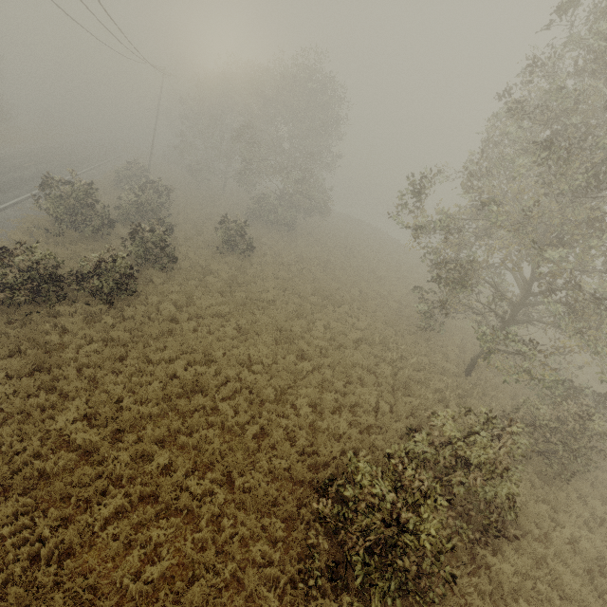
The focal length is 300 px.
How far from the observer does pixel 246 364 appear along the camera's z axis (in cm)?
1202

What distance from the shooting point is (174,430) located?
863cm

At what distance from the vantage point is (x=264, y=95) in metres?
27.0

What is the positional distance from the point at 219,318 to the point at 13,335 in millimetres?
7205

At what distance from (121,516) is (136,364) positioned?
4620mm

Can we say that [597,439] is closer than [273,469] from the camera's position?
No

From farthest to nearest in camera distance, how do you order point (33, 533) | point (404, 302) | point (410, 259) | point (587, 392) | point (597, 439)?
1. point (410, 259)
2. point (404, 302)
3. point (587, 392)
4. point (597, 439)
5. point (33, 533)

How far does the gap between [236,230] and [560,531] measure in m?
20.2

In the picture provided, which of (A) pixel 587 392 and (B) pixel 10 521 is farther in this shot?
(A) pixel 587 392

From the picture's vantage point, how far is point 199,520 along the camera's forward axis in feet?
23.0

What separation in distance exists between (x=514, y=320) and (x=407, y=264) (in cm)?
1854

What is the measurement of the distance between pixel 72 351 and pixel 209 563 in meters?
7.98

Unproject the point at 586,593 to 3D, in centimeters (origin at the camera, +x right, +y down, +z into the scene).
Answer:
(670, 686, 718)

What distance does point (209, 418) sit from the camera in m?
9.20

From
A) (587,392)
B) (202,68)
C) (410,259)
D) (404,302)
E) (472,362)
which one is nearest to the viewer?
(587,392)

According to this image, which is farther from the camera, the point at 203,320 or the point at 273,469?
the point at 203,320

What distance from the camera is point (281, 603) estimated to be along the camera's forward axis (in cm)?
608

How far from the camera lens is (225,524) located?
689cm

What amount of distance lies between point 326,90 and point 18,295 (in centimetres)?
2592

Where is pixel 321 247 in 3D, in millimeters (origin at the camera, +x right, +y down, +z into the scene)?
(1640, -5276, 28375)

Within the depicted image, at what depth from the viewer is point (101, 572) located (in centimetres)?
584
